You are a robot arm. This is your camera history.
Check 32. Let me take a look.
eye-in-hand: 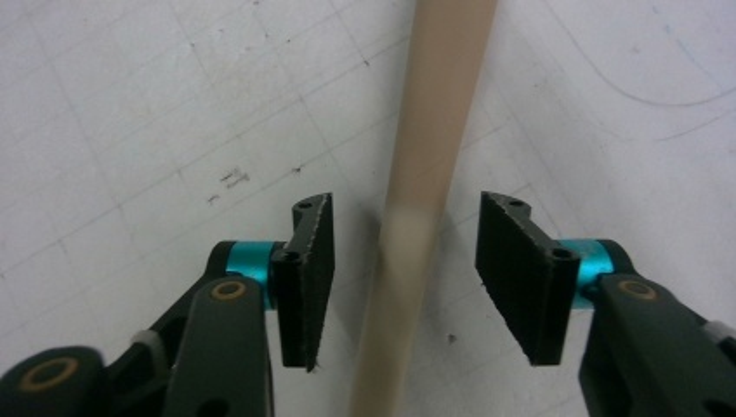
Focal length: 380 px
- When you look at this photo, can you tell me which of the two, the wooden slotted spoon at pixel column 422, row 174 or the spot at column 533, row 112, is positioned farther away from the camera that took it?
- the spot at column 533, row 112
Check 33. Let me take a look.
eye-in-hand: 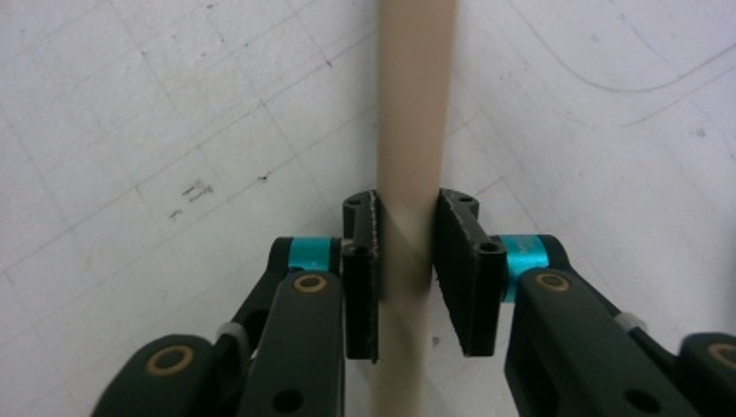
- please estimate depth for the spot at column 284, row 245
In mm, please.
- 74 mm
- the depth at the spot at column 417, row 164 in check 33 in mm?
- 84 mm
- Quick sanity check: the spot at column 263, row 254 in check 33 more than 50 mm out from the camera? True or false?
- true
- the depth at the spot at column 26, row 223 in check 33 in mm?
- 115 mm
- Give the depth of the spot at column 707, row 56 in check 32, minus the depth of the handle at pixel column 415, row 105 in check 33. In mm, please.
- 21 mm
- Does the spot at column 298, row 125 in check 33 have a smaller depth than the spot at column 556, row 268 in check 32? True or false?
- false
